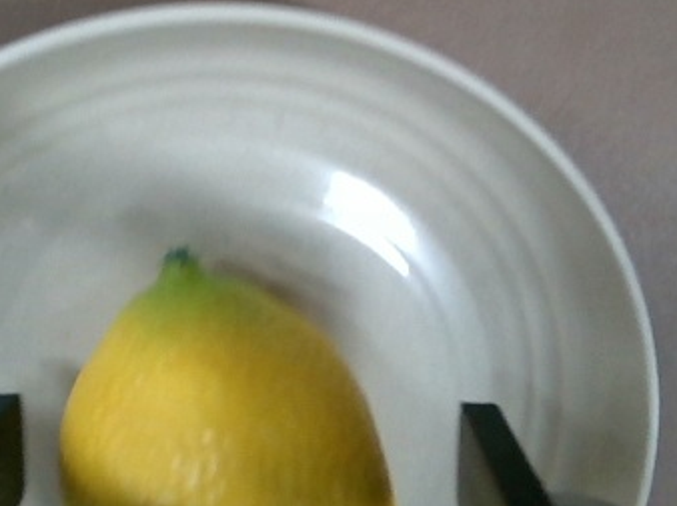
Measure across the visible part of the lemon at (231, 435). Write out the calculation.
Physical span: about 5.5 cm
Endpoints: (61, 435), (377, 435)
Span in pixels = 377 - 61 = 316 px
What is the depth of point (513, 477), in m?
0.123
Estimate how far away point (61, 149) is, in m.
0.154
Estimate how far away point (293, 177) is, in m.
0.165
